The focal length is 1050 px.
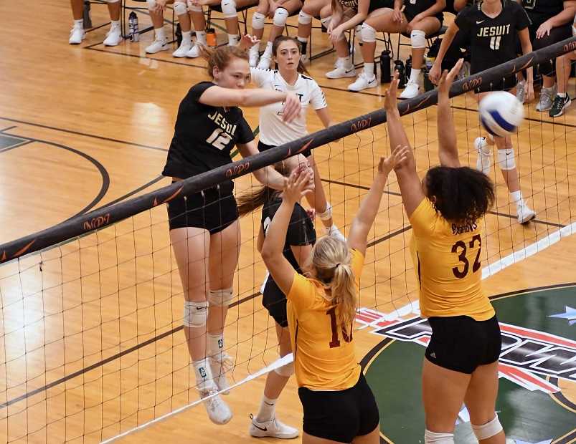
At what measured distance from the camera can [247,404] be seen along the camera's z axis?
6793mm

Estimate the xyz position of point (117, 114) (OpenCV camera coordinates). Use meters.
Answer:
(-2.09, -1.31, 12.85)

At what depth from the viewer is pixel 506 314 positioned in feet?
25.4

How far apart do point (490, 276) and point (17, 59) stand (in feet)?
30.6

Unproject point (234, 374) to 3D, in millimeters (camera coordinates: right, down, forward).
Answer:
(-359, 1030, 7105)

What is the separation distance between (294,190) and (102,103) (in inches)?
351

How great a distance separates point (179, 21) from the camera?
15328 mm

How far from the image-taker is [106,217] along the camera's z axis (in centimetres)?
510

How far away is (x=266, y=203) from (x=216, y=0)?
9.33 metres

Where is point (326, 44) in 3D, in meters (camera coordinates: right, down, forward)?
(0.56, -2.62, 15.54)

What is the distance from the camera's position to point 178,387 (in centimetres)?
696

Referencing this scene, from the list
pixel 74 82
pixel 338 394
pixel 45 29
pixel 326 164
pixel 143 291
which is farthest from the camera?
pixel 45 29

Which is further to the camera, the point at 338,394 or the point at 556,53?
the point at 556,53

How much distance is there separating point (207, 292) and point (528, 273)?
3.20 metres

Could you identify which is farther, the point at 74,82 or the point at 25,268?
the point at 74,82

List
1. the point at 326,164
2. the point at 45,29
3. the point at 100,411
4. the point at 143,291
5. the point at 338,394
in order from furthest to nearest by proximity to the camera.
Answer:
1. the point at 45,29
2. the point at 326,164
3. the point at 143,291
4. the point at 100,411
5. the point at 338,394

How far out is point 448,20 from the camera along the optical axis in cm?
1641

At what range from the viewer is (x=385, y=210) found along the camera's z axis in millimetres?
9727

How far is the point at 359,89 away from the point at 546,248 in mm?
5235

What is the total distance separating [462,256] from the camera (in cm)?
511

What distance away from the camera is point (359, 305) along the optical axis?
7.97 metres

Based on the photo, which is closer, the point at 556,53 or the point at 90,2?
the point at 556,53

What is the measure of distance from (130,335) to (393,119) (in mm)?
3163
